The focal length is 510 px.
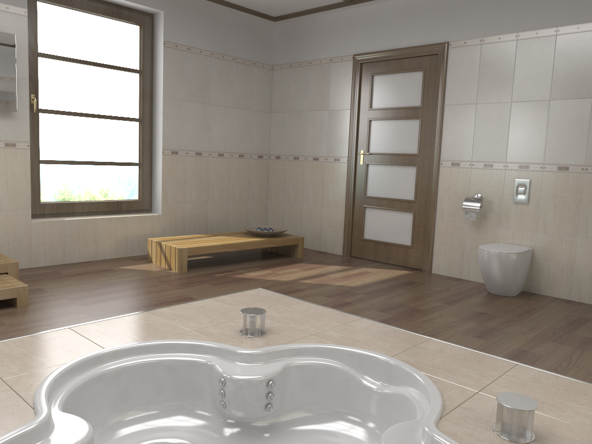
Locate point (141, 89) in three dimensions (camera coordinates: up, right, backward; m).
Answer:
(1.33, -1.55, -5.14)

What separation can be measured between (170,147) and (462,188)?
9.52 ft

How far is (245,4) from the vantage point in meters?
5.36

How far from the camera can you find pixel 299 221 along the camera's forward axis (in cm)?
603

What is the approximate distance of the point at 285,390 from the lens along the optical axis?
8.85ft

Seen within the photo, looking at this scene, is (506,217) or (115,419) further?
(506,217)

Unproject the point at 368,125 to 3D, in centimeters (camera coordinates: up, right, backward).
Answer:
(99, 75, -530)

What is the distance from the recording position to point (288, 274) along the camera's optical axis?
4549 millimetres

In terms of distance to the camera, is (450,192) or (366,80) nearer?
(450,192)

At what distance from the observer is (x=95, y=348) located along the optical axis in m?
2.65

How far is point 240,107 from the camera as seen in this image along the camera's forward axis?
5.88 m

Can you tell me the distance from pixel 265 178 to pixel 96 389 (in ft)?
13.4

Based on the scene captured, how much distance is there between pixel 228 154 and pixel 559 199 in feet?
11.2

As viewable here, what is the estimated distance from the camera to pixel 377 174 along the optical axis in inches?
208

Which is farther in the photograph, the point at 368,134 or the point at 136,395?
the point at 368,134

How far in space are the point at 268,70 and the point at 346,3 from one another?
1.38 metres

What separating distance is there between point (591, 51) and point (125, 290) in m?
3.93

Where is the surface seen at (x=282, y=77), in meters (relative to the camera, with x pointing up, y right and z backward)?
(1.72, -0.16, -6.08)

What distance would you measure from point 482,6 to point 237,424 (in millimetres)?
3900

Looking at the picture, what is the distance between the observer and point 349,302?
3746 mm

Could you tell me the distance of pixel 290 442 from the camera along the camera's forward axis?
101 inches

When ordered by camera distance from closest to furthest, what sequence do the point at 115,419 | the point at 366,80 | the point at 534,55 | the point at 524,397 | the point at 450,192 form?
1. the point at 524,397
2. the point at 115,419
3. the point at 534,55
4. the point at 450,192
5. the point at 366,80

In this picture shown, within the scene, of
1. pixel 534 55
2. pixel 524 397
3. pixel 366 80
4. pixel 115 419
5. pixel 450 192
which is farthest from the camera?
pixel 366 80
